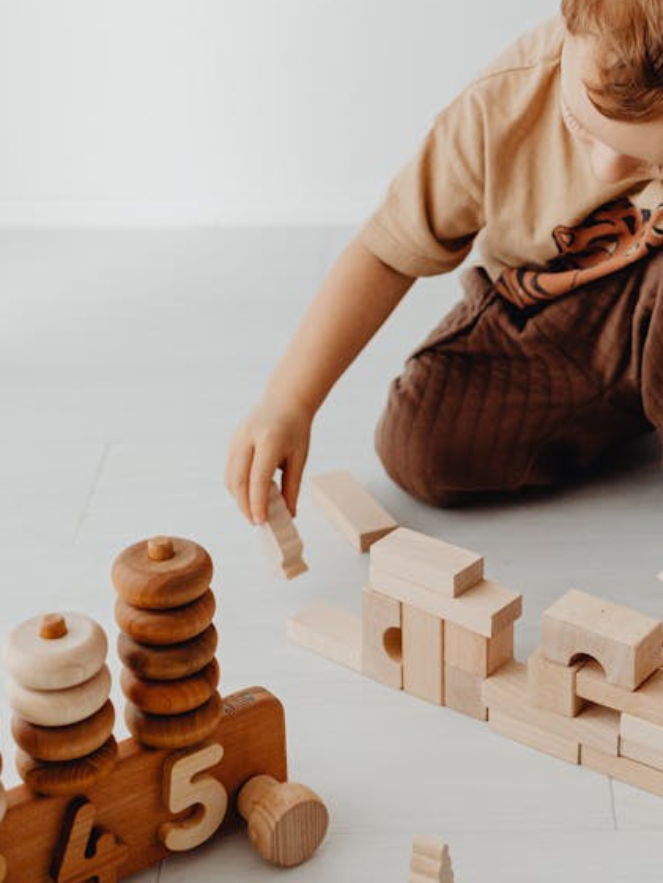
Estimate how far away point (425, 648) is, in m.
0.88
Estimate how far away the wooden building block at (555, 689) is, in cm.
83.3
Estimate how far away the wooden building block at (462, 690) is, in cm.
87.3
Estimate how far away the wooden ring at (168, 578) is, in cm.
71.9
